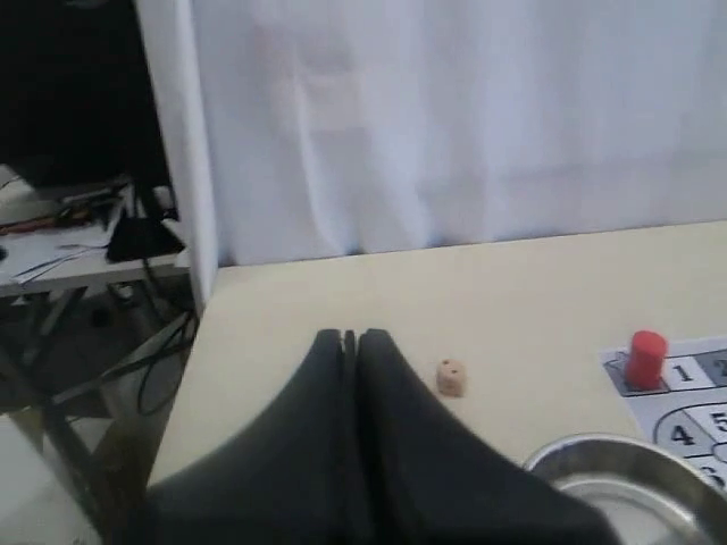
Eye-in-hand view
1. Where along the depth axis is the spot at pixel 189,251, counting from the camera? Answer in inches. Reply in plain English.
The camera is separated from the spot at pixel 189,251 by 32.3 in.
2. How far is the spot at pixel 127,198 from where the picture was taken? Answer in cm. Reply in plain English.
From the lens, the spot at pixel 127,198 is about 109.2 cm away.
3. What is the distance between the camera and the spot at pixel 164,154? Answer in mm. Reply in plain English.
The spot at pixel 164,154 sits 885 mm from the camera.
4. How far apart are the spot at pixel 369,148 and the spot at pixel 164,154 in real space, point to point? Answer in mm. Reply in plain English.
Straight-line distance, the spot at pixel 369,148 to the spot at pixel 164,154: 344 mm.
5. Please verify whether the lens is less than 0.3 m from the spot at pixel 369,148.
No.
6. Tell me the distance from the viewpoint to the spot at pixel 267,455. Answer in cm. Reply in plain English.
The distance from the camera to the spot at pixel 267,455 is 6.7 cm.
